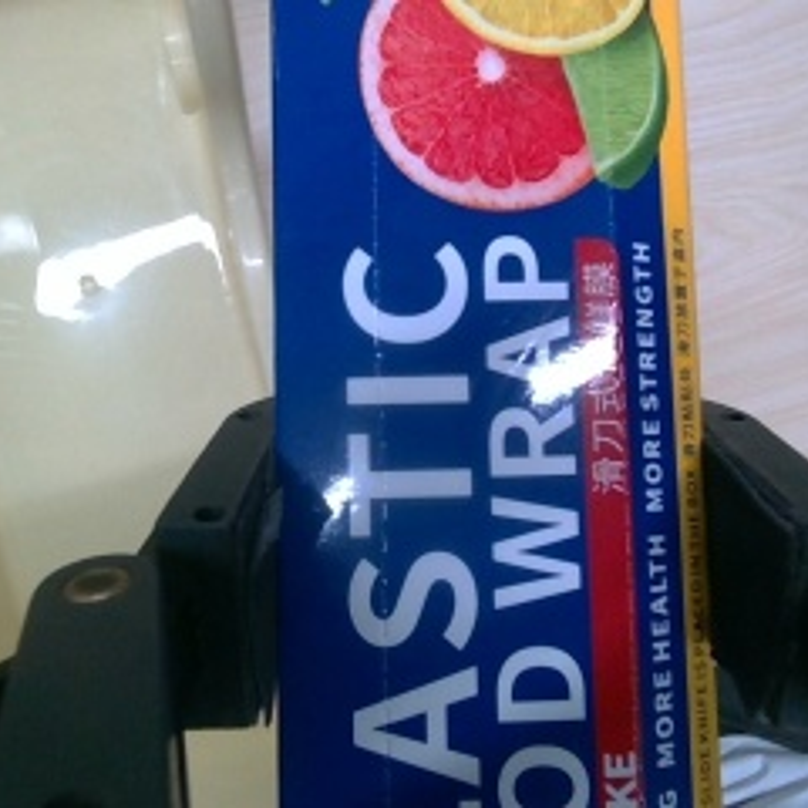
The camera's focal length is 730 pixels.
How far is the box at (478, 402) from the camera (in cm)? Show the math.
Physical span ≈ 4.9 cm
Opposite edges: (280, 405), (694, 400)
Apparent span = √((694 - 280)² + (405 - 400)²) = 414 px
Distance from the camera = focal length · physical span / apparent span = 730 · 4.9 / 414 = 8.6 cm
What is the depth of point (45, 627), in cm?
6.1
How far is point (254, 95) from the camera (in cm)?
35.4
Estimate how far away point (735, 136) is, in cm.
40.3
